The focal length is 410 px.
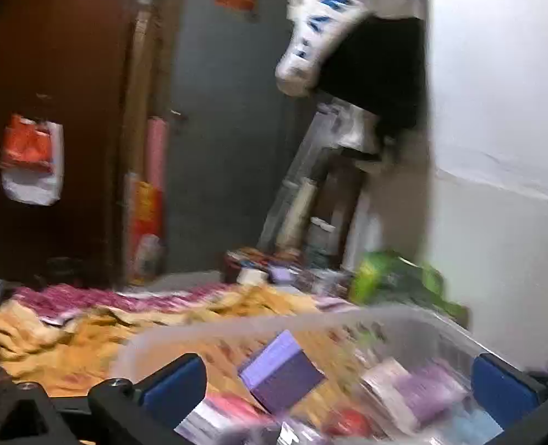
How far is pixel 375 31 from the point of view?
1142 mm

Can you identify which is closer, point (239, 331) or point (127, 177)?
point (239, 331)

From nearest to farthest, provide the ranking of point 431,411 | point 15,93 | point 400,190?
point 431,411 → point 400,190 → point 15,93

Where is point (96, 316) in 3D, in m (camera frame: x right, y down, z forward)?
(-0.480, 0.235, 1.000)

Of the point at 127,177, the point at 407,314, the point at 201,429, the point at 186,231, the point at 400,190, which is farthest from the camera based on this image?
the point at 186,231

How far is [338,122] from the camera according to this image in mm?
1620

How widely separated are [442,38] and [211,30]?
5.299 feet

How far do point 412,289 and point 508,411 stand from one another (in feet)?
2.789

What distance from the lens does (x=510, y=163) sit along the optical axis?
88.8 cm

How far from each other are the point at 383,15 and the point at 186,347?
1227mm

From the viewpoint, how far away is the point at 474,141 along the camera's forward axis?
1.016 m

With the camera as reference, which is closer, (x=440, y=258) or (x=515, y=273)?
(x=515, y=273)

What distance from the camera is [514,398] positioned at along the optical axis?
93 mm

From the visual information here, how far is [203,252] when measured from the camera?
2.637m

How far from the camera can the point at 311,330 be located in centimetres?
33.8

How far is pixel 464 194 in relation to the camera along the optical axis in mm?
1049

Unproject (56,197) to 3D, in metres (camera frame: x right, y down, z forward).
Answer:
(-1.173, -0.158, 1.975)

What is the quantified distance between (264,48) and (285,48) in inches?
5.55

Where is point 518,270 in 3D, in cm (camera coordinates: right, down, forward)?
(58.2, 10.7, 85.3)

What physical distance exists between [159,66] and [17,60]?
0.917 metres

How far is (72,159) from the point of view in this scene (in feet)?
6.557

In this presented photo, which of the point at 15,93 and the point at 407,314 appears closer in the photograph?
the point at 407,314

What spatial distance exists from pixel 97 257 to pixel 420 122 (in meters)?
1.789
